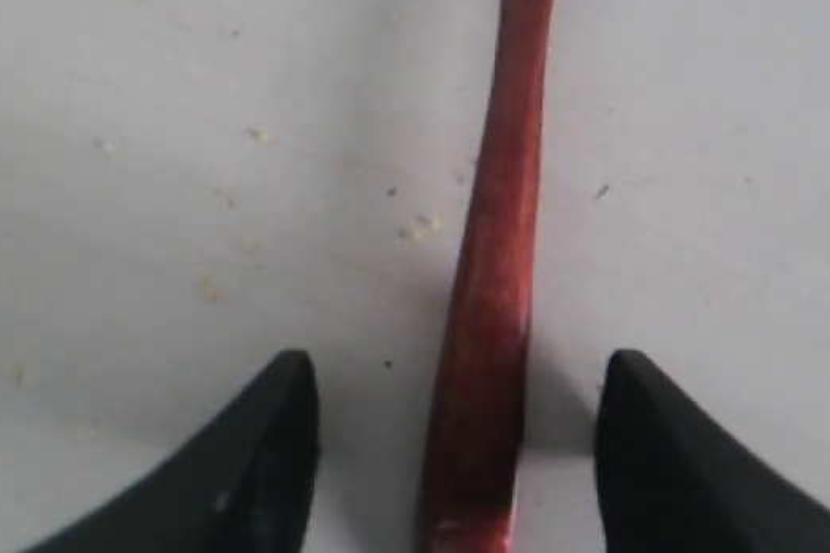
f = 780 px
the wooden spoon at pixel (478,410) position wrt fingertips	Right 0.2 cm, then up 0.3 cm, then back 0.4 cm.
